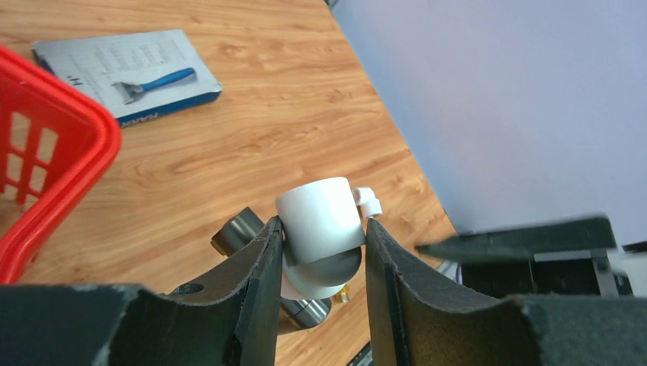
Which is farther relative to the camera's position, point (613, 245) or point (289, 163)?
point (289, 163)

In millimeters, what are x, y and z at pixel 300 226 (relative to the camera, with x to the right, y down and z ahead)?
(-11, 16, 129)

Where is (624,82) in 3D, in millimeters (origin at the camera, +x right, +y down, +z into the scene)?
(515, -181, 570)

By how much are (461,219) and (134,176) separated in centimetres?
73.2

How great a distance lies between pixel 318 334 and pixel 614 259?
36.9 cm

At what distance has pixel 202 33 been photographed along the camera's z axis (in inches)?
22.26

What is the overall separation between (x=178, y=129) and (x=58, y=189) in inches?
13.21

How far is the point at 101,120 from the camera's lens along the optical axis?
0.181 meters

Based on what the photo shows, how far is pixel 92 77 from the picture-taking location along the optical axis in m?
0.393

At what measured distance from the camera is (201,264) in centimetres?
41.6

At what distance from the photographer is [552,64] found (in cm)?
62.9

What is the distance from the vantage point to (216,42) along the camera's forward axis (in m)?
0.576

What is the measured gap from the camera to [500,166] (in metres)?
0.746

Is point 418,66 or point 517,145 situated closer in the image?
point 517,145

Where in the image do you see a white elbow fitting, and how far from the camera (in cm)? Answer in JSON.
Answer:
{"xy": [320, 217], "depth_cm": 12.8}

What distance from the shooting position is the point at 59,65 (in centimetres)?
37.5

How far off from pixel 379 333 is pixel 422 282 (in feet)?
0.110

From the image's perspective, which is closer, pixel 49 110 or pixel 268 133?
pixel 49 110
